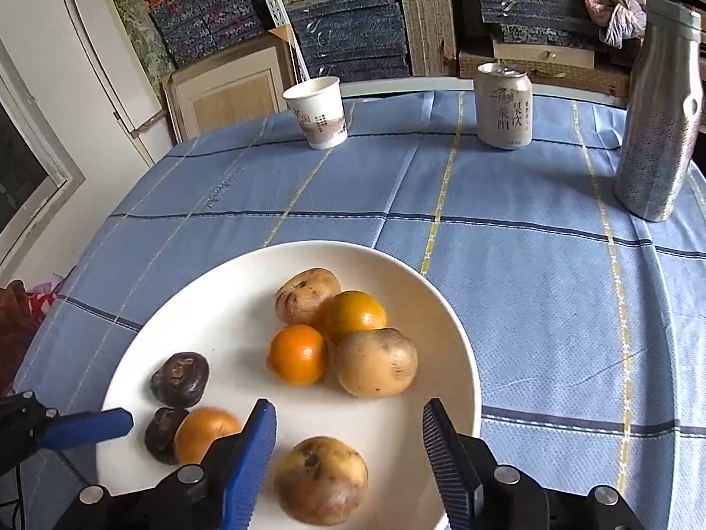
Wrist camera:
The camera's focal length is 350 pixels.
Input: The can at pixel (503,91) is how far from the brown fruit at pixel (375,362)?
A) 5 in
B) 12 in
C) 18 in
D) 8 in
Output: B
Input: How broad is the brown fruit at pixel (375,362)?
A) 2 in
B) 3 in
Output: A
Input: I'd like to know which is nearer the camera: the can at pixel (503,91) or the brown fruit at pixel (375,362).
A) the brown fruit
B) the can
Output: A
